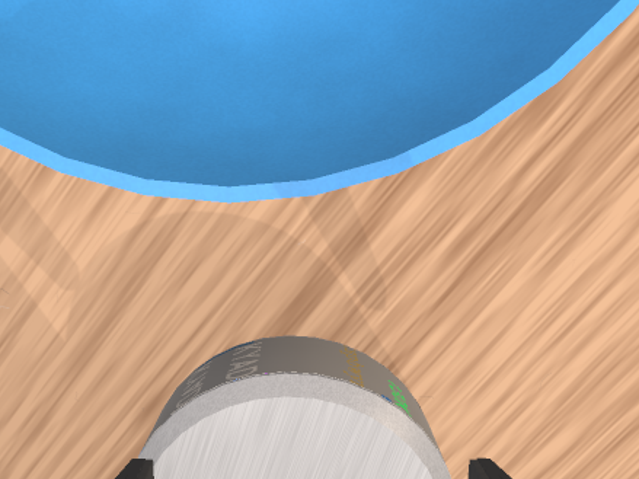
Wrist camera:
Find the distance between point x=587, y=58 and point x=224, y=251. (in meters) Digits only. 0.106
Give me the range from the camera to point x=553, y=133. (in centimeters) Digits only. 16.0
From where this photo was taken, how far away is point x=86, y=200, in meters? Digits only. 0.159
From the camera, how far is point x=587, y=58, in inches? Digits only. 6.2
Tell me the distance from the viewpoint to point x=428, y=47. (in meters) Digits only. 0.131
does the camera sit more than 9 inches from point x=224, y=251 nope
